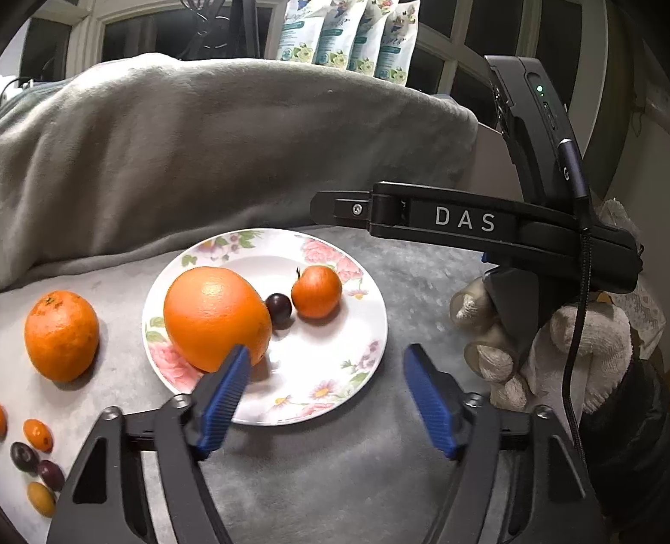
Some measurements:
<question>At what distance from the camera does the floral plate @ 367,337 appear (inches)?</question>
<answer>Estimated at 7.1 inches.</answer>
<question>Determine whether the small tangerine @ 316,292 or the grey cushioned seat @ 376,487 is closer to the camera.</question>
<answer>It's the grey cushioned seat.</answer>
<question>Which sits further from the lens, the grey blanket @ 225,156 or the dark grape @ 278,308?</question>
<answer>The grey blanket sits farther back.</answer>
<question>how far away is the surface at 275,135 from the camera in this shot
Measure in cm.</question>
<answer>The camera is 23.4 centimetres from the surface at 275,135.</answer>
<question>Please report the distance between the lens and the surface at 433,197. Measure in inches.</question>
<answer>Approximately 3.4 inches.</answer>
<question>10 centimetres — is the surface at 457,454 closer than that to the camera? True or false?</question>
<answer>True.</answer>
